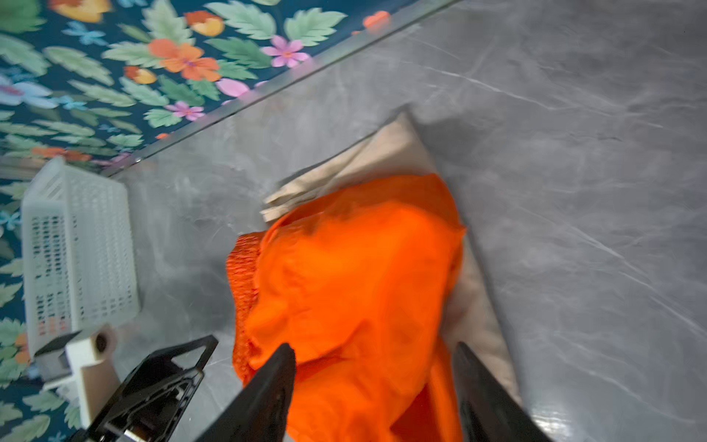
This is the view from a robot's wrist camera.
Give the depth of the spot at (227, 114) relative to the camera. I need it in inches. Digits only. 16.7
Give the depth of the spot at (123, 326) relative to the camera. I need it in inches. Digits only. 22.1
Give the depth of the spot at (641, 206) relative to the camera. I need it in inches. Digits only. 7.6
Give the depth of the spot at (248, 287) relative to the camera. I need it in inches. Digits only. 11.1
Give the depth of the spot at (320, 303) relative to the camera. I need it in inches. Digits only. 8.8
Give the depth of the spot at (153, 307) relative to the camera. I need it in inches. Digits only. 20.0
